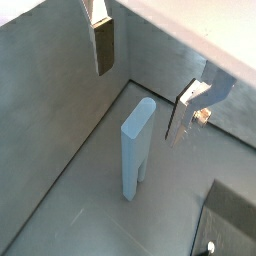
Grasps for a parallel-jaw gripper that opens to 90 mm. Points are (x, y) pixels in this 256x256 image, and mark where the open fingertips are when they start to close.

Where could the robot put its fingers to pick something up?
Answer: [[115, 133], [159, 141]]

